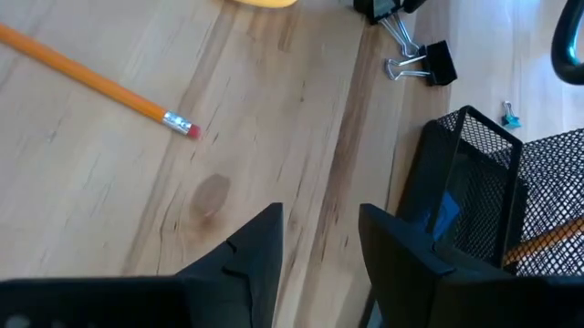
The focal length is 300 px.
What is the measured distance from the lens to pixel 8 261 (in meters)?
0.130

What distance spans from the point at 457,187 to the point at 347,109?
100mm

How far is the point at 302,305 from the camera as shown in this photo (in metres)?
0.168

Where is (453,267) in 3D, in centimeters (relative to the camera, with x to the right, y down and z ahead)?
(3.3, 2.2, 6.2)

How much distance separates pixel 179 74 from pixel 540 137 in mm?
307

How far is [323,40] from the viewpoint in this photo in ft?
0.686

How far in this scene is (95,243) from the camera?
14.1cm

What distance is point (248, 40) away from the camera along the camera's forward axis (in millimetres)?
190

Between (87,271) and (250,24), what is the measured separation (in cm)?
16.7

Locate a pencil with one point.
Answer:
(547, 238)

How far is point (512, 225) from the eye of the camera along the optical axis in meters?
0.225

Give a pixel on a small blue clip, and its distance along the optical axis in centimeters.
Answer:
(511,114), 25.9 centimeters

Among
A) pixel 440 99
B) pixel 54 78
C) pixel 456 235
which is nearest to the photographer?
pixel 54 78

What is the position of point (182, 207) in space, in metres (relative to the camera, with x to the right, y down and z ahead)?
(-0.061, 0.023, 0.157)

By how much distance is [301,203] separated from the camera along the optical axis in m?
0.180

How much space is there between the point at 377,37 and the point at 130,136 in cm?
18.5

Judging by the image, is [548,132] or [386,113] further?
[548,132]

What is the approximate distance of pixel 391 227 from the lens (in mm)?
84

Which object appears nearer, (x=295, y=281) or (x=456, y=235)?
(x=295, y=281)
